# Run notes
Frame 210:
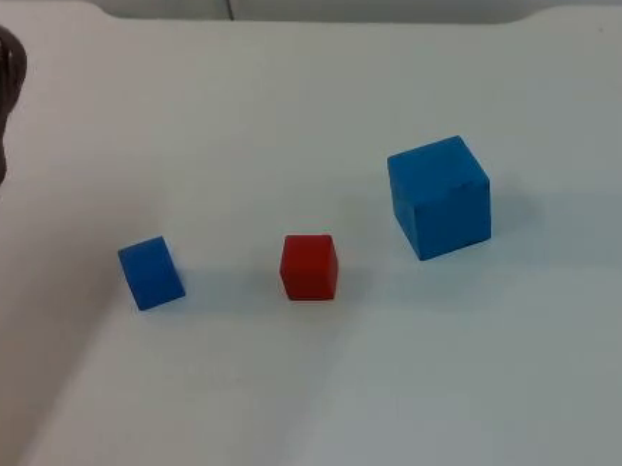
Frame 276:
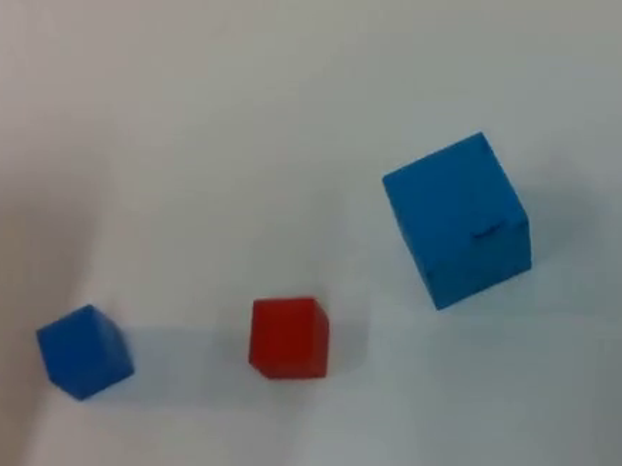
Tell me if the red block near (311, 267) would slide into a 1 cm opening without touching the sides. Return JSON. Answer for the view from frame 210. {"value": false}
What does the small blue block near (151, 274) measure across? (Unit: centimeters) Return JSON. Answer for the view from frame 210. {"value_cm": 2.9}
